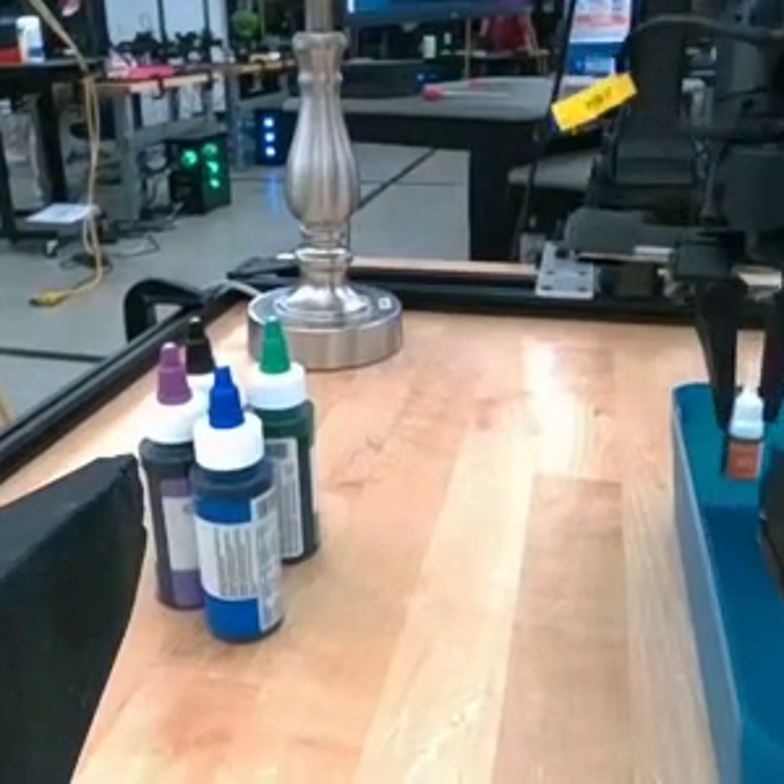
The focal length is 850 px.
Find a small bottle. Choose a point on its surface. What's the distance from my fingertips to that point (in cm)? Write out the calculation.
Where the fingertips would meet: pixel (446, 470), depth ≈ 11.0 cm
Small bottle: pixel (283, 406), depth ≈ 39.1 cm
Ahead = object depth - fingertip depth = 39.1 - 11.0 = 28.1 cm
Right of the fingertips ≈ -4.9 cm
Down from the fingertips ≈ 2.0 cm
Total distance = sqrt(ahead^2 + right^2 + down^2) = sqrt(28.1^2 + (-4.9)^2 + 2.0^2) = 28.6 cm
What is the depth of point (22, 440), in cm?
50.7
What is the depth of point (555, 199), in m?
1.076
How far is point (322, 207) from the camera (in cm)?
63.0
